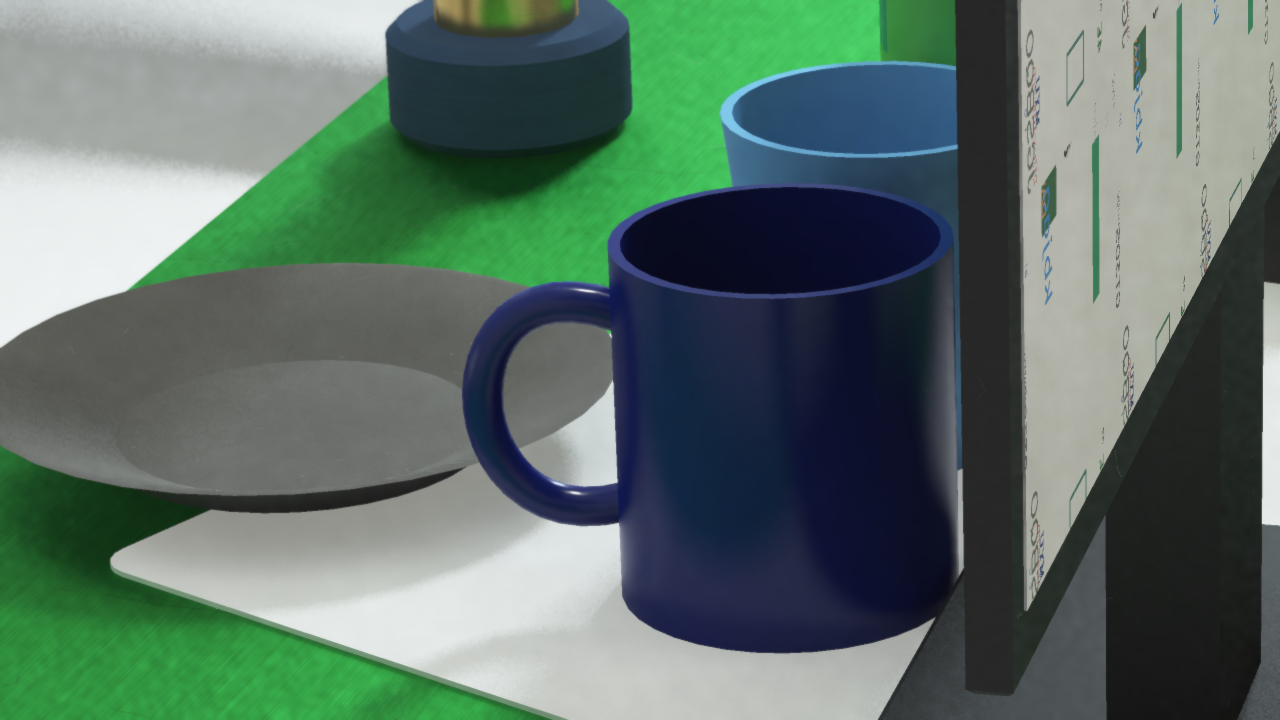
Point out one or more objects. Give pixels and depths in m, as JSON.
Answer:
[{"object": "plate", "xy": [282, 385], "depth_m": 1.348}]

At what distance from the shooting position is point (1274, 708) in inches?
44.04

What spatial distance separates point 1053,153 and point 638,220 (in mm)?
391

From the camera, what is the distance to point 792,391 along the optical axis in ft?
3.80

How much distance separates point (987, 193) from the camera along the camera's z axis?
2.590 feet

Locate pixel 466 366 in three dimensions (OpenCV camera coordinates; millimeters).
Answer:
(-42, 2, 1203)

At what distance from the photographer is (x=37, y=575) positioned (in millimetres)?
1246

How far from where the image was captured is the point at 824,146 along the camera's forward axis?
1.31 m

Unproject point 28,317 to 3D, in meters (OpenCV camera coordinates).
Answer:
(-0.429, -0.030, 3.508)

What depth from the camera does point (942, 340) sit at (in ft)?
3.87

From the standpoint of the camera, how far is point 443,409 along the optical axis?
1327 mm

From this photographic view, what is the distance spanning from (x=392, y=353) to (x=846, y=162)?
18.0 cm

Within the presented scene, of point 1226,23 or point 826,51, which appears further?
point 826,51

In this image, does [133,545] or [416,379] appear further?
[416,379]

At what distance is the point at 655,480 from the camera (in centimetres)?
118.1

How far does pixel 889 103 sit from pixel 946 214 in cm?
7.0

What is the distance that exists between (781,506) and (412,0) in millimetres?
3060

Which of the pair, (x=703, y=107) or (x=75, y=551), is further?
(x=703, y=107)
